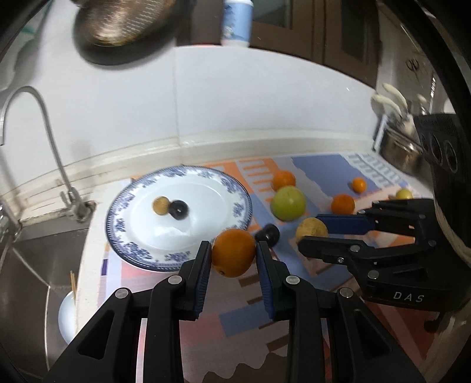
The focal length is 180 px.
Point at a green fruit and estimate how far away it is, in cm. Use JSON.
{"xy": [288, 202], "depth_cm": 22.9}
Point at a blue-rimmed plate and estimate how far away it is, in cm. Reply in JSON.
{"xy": [154, 242], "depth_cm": 20.6}
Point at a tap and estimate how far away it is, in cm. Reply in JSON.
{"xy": [77, 208], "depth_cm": 23.1}
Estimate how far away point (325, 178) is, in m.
0.349
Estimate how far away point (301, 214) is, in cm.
24.0
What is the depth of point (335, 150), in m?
0.479
